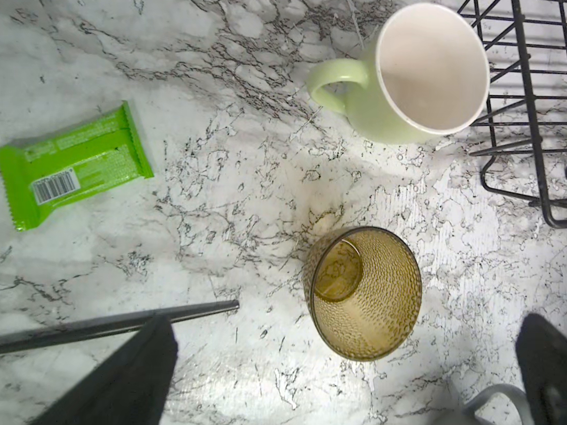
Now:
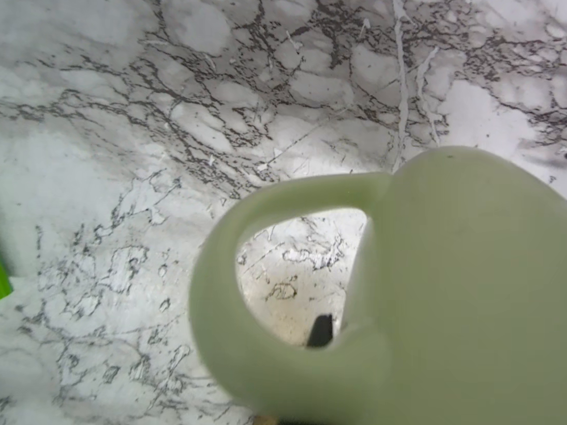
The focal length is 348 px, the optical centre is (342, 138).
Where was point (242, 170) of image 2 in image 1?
[278, 100]
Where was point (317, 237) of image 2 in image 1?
[328, 138]
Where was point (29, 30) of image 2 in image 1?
[159, 33]
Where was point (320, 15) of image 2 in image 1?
[310, 13]
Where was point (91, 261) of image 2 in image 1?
[196, 161]
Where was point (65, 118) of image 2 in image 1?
[178, 77]
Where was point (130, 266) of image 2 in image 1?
[218, 162]
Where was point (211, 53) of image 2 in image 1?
[254, 37]
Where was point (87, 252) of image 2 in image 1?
[193, 155]
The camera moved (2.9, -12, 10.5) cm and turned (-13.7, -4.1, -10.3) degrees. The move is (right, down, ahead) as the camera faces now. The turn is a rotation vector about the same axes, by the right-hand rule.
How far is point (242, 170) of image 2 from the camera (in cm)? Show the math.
Match in image 1: (278, 100)
Lens distortion: small
Corrected for the turn = (278, 100) rotated by (13.7, 4.1, 10.3) degrees = (316, 4)
Disparity in y = 4 - 170 = -166 px
Pixels from centre = 4 - 138 = -134 px
Depth = (focal length * move down - pixels from centre * move ahead) / disparity = (348 * (-12) - (-134) * 10.5) / (-166) = (-4176 - (-1407)) / (-166) = -2769 / (-166) = 16.7 cm
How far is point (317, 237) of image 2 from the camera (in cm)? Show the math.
Match in image 1: (328, 138)
Lens distortion: small, but non-square pixels can throw off triangulation
Depth: about 18.7 cm
